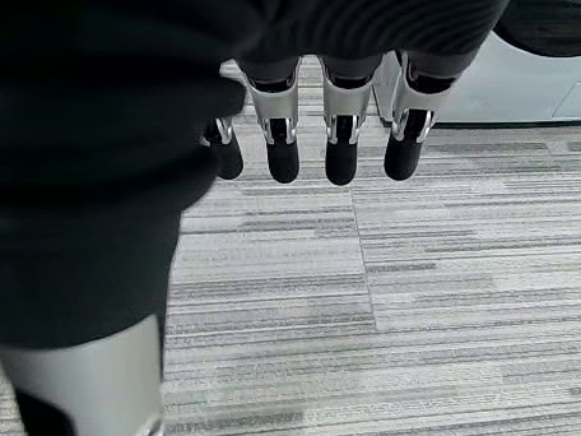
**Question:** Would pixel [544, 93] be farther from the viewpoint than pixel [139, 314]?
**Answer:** yes

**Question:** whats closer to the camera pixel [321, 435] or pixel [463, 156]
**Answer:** Closer: pixel [321, 435]

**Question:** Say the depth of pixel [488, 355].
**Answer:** 22.9 inches, roughly.

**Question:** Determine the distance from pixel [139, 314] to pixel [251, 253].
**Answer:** Around 24.5 inches.

